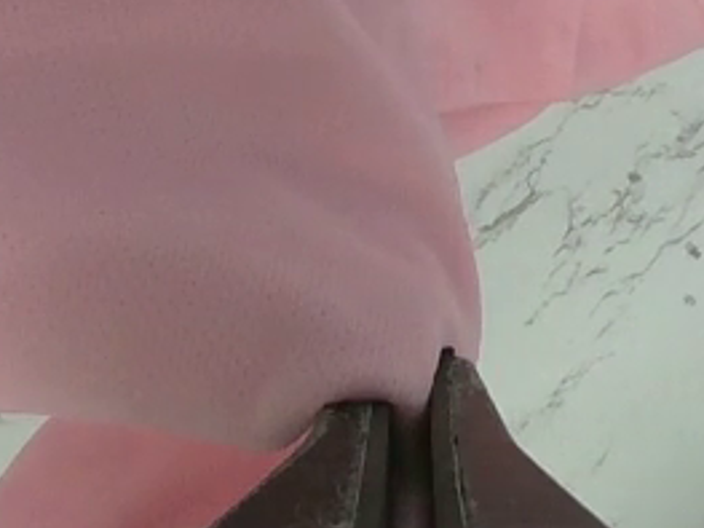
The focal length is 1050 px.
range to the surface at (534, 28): 317 mm
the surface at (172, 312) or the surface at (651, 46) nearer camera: the surface at (172, 312)
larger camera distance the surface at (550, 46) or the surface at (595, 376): the surface at (595, 376)
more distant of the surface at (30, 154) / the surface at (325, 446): the surface at (30, 154)
